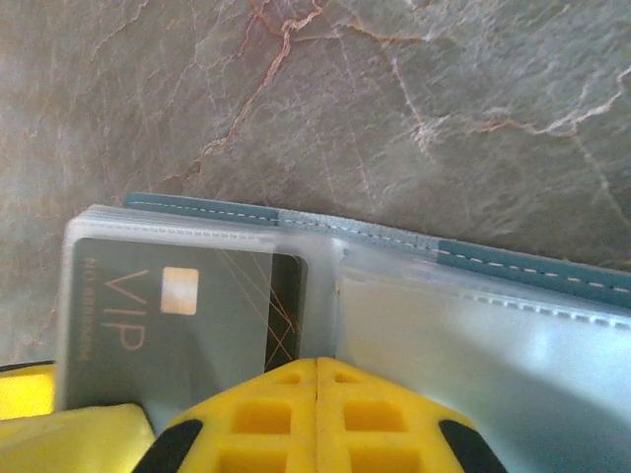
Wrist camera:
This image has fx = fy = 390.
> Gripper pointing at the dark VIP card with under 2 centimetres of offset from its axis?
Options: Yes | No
No
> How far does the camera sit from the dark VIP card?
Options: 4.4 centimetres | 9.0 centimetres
9.0 centimetres
